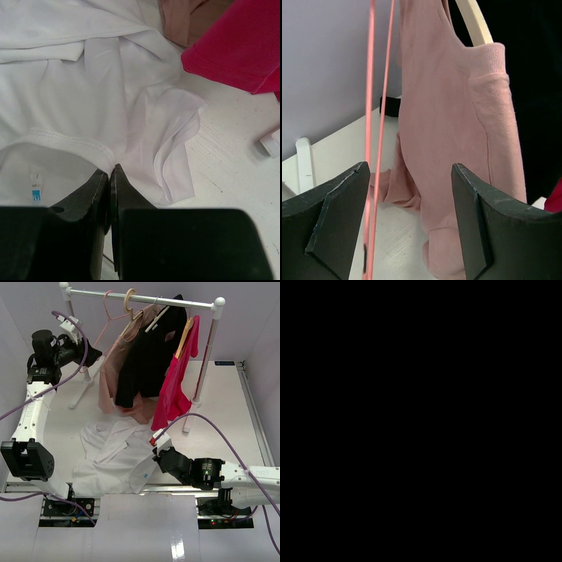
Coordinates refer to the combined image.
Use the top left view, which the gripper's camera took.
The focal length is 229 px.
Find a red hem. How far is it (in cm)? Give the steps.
Pixel: (225, 74)
Edge pixels: (182, 55), (257, 90)
Span in pixels = √((257 − 182)² + (90 − 55)²) = 83 px
Real span ≈ 7.3 cm
Depth = focal length × real span / span in pixels = 229 × 7.3 / 83 = 20.1 cm
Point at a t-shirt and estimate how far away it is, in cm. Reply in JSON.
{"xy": [67, 87], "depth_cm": 29.0}
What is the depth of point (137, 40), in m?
0.308
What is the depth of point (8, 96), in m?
0.278
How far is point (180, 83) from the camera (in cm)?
32.3
